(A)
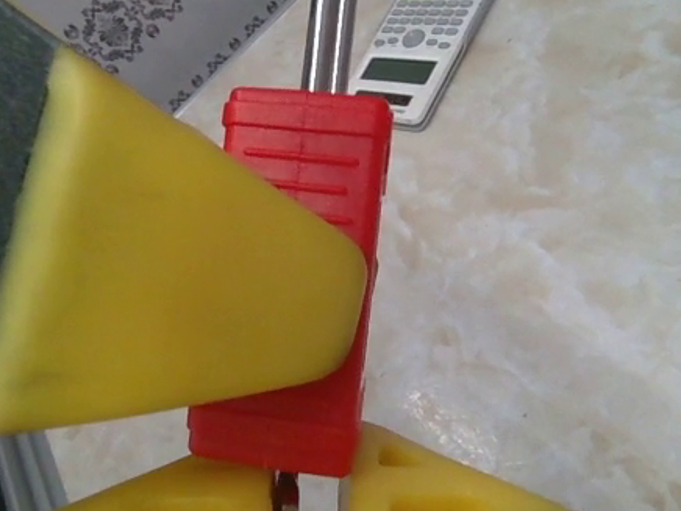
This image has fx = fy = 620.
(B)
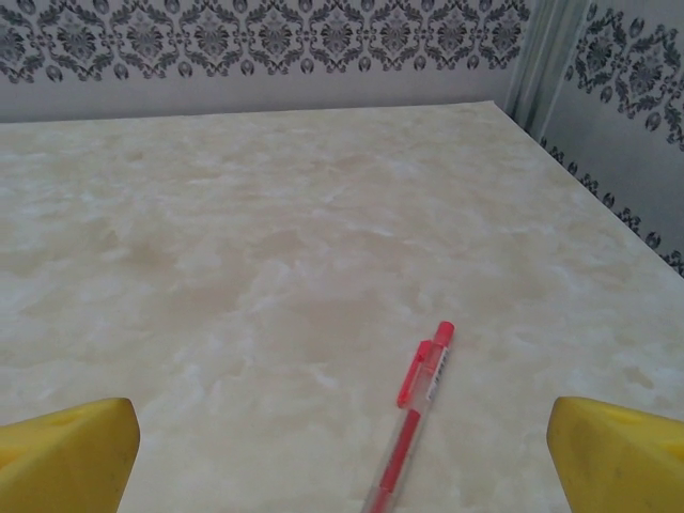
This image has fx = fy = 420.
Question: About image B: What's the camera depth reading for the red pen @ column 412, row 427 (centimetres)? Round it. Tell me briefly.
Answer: Roughly 18 cm from the viewpoint.

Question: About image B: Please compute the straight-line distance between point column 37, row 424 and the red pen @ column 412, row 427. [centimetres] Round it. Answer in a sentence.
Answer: It comes to 14 cm.

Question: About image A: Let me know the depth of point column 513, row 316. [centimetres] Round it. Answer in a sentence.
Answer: It's about 35 cm away.

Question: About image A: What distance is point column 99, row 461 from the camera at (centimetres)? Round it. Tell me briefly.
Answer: Looks like 43 cm.

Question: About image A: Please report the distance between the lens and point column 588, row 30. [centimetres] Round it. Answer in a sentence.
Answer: It's roughly 42 cm from the lens.

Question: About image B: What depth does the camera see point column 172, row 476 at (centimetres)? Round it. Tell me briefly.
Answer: Somewhere near 17 cm.

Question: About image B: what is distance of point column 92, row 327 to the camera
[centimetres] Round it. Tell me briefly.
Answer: 22 cm or so.

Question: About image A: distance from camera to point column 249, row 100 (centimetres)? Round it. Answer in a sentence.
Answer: Its depth is about 7 cm.

